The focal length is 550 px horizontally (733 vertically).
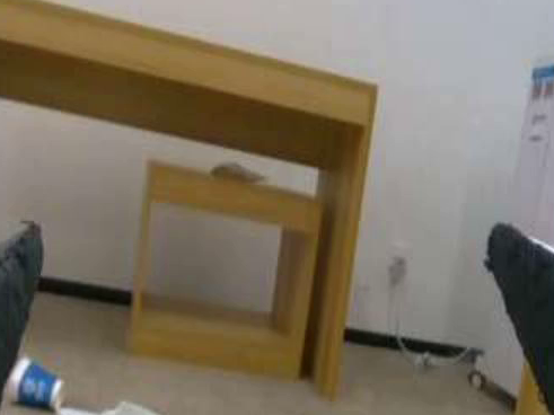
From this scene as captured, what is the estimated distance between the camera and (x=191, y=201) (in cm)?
171.7

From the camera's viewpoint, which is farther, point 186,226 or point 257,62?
point 186,226

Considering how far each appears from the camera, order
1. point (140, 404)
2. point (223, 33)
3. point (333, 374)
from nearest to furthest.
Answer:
1. point (140, 404)
2. point (333, 374)
3. point (223, 33)

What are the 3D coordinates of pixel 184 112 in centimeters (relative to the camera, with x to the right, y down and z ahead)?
(-33.4, -24.8, 188.0)

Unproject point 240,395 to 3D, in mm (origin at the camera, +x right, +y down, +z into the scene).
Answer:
(-118, 430, 1612)

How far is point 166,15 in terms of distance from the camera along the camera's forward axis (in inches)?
85.13

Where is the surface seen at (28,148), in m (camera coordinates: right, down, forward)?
(-0.994, -0.177, 2.059)

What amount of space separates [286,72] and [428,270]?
1.210 meters

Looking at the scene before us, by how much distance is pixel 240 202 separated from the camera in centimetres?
176.5

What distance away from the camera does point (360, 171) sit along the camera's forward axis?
1754 mm

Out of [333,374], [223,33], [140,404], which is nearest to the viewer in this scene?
[140,404]

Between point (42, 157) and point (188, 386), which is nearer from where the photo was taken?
point (188, 386)

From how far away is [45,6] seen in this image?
1476 mm

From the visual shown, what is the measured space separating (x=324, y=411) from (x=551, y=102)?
1.207m

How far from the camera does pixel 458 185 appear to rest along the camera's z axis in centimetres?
255.8

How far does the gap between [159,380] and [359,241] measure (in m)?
1.159

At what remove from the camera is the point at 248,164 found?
2.307 metres

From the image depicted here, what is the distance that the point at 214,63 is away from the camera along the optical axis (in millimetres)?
1622

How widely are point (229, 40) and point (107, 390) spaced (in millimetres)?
1235

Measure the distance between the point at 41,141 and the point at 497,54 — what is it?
6.592 feet

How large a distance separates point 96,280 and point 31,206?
34.1cm

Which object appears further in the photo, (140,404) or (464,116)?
(464,116)

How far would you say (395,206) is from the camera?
2480mm
